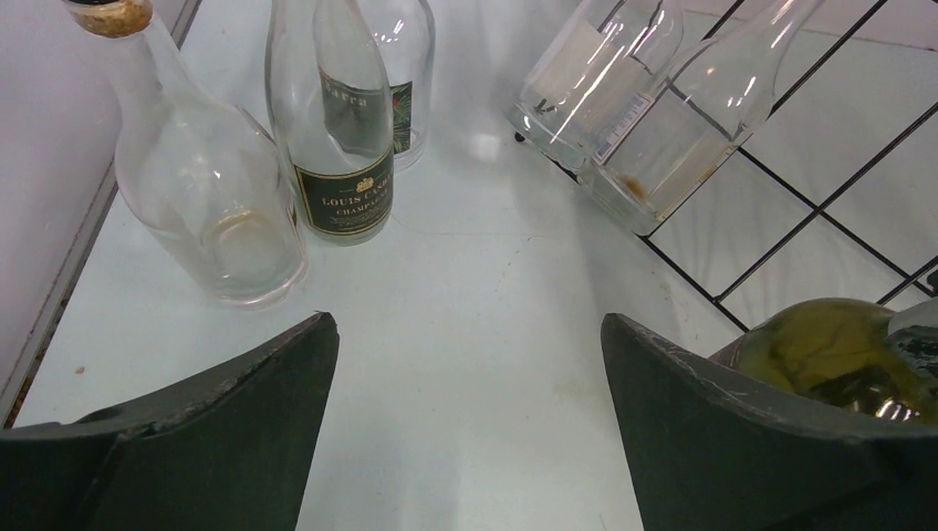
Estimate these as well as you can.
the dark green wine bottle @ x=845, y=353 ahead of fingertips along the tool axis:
0.026 m
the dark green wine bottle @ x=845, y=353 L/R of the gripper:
right
